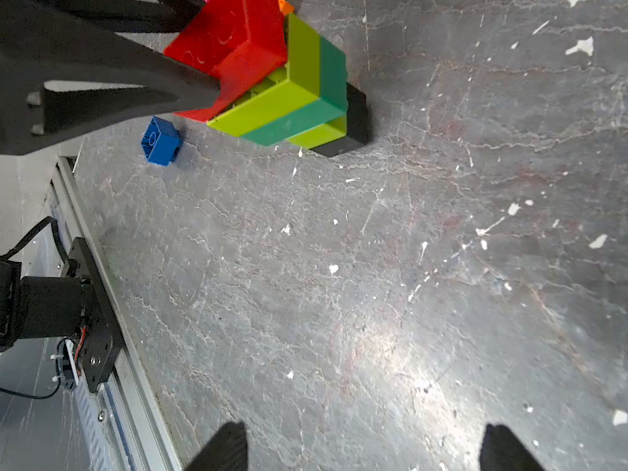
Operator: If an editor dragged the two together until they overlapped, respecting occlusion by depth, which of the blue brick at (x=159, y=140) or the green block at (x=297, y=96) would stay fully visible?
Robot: The green block
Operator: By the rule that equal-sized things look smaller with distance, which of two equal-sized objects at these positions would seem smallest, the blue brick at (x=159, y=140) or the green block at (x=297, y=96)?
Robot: The blue brick
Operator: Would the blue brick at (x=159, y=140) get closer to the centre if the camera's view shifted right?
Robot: No
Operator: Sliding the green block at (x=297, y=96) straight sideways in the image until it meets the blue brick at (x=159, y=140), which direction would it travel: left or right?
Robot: Left
